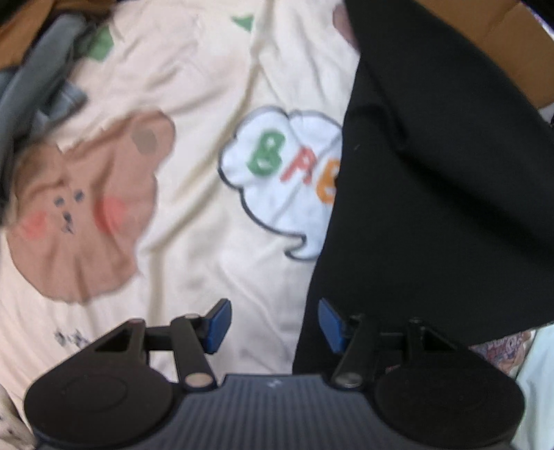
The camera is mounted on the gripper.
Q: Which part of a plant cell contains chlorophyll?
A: The chloroplasts
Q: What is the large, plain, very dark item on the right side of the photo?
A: It looks like a piece of black cloth or a black garment.
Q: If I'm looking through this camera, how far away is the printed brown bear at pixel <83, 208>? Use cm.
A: 18.3 cm
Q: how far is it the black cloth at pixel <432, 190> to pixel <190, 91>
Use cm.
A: 24.4 cm
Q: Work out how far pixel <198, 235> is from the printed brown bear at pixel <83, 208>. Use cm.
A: 11.4 cm
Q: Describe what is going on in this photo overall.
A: A gripper with blue-tipped fingers is held over a spread of fabrics. A pale printed cloth lies on the left and middle, with a dark piece of fabric draped over its right side. Other fabrics show around the edges.
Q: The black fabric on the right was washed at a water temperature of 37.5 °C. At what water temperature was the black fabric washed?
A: It was washed at 37.5 °C.
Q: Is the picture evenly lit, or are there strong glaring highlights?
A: The light is soft and fairly even, with no strong glare.
